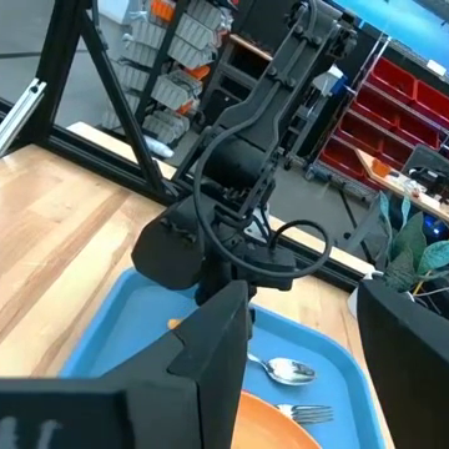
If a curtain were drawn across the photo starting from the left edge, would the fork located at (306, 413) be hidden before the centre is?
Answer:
no
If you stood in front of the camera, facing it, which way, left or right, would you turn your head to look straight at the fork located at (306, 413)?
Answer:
left
